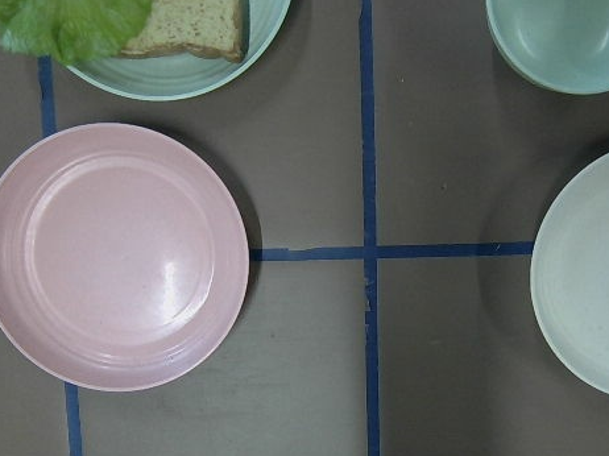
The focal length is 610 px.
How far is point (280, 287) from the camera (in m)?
0.49
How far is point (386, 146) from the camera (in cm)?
47.4
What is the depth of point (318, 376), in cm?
49.5
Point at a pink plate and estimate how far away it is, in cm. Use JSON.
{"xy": [114, 245], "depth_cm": 47.5}
